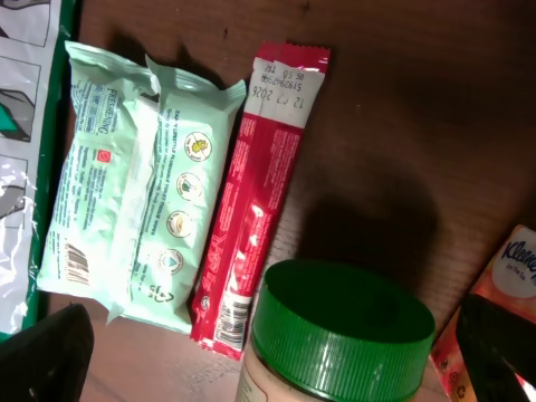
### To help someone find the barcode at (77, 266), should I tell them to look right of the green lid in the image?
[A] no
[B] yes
A

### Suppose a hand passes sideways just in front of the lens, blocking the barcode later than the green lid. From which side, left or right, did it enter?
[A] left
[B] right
B

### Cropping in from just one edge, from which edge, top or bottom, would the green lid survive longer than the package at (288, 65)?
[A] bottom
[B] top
B

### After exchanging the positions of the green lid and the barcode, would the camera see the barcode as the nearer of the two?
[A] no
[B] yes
B

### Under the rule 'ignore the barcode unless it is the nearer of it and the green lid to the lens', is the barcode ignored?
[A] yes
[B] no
A

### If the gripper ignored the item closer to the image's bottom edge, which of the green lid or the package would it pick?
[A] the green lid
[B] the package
B

